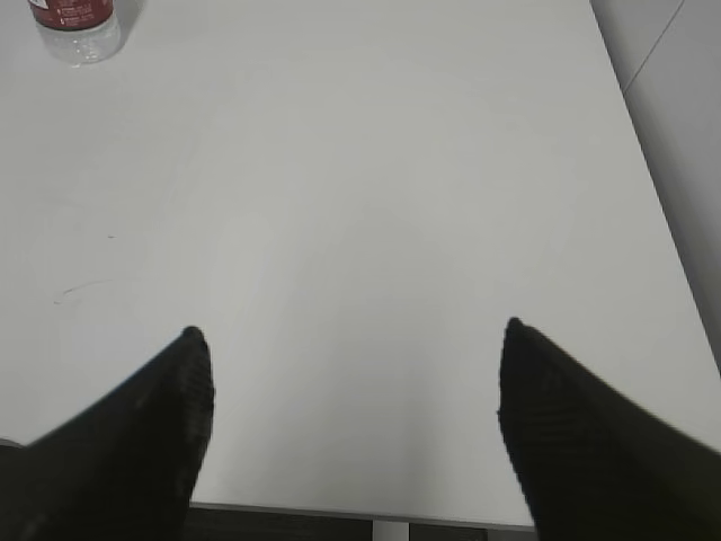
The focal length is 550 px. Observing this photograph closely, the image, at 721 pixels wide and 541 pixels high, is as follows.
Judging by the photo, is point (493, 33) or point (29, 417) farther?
point (493, 33)

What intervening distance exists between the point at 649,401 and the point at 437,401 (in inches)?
5.90

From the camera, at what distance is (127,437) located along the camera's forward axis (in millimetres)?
81

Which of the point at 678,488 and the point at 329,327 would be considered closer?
the point at 678,488

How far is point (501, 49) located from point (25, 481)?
1.966ft

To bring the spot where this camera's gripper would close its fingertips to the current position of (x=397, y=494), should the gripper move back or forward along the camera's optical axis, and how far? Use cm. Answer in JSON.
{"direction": "forward", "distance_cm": 20.8}

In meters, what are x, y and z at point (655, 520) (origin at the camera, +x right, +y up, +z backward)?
(0.034, -0.031, -0.064)

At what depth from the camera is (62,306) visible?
0.366m

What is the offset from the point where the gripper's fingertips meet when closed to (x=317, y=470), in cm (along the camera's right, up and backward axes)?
(-2.6, -10.6, -21.0)

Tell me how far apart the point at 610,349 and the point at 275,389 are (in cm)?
24.1

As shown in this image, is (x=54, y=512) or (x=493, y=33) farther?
(x=493, y=33)

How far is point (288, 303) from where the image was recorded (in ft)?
1.278

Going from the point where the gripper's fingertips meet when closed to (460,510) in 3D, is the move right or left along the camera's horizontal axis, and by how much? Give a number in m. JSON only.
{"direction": "right", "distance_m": 0.059}

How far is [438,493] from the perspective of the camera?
33.3 cm

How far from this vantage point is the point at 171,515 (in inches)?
3.85

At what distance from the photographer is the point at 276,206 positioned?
1.423 feet

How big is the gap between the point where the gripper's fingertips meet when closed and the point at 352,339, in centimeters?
26.2

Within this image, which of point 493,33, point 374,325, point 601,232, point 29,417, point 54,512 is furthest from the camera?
point 493,33

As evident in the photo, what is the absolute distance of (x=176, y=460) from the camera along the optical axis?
0.099 m

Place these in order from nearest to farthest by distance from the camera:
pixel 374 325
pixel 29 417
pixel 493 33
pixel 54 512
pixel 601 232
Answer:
1. pixel 54 512
2. pixel 29 417
3. pixel 374 325
4. pixel 601 232
5. pixel 493 33

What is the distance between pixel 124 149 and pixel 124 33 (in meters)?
0.141

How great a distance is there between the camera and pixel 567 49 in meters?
0.600

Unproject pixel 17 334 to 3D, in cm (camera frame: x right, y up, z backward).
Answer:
(-21.8, -5.3, -35.2)

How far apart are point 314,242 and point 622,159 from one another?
1.001 feet

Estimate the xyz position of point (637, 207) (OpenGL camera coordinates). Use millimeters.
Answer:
(239, 37, -486)

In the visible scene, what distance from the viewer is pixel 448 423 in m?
0.358

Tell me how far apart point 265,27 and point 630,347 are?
434 mm
